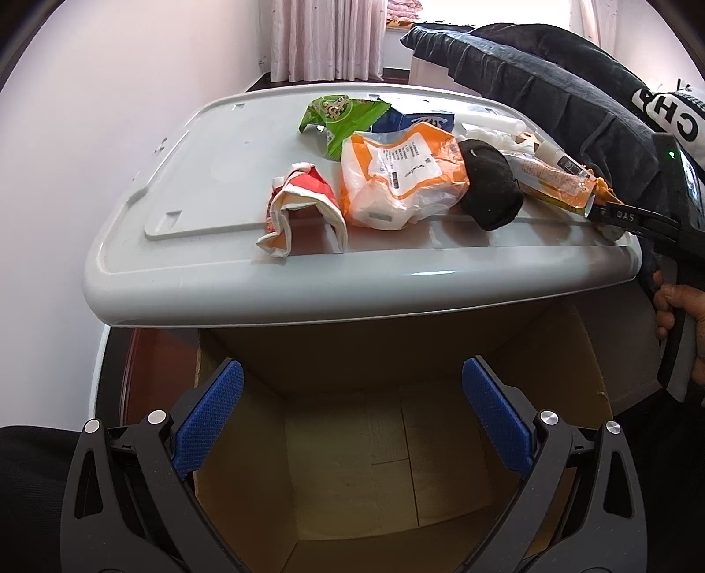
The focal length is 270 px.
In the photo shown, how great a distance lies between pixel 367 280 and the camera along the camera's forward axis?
0.158m

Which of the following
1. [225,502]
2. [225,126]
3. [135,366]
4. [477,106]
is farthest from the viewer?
[135,366]

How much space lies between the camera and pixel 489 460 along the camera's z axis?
0.366 meters

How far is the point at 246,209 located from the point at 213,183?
0.215 feet

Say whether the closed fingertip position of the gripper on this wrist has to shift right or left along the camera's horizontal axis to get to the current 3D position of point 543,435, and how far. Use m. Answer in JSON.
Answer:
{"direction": "right", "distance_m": 0.057}

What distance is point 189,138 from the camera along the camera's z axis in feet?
0.941

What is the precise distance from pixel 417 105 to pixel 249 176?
7.45 inches

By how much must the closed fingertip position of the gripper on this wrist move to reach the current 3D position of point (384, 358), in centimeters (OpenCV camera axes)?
(3.6, 4.8, 17.6)

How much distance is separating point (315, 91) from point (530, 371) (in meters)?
0.551

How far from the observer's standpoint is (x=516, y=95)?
0.410m

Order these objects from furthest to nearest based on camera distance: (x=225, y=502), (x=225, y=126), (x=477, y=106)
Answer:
(x=477, y=106)
(x=225, y=126)
(x=225, y=502)

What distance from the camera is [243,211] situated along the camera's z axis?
0.641 ft

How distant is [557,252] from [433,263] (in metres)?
0.125

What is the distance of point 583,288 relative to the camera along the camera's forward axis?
18.0 cm

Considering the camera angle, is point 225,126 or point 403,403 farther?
point 403,403

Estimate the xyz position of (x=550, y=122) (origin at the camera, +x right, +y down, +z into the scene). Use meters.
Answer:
(0.382, -0.320, 0.347)

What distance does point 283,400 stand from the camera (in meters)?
0.430

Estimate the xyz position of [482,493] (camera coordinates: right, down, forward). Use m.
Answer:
(0.232, 0.372, 0.339)

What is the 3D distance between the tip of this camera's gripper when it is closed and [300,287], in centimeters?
5.2

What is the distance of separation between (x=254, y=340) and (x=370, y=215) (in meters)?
0.148

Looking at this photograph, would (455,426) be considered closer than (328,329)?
No

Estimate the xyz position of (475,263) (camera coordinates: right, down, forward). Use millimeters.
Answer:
(81, -16, 168)

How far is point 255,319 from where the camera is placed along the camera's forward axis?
0.515 feet

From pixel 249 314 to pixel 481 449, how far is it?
46.9 cm

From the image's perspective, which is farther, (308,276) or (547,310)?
(547,310)

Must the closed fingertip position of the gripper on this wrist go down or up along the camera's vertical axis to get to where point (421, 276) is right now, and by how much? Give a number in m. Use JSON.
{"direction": "up", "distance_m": 0.041}

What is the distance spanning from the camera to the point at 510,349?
1.094ft
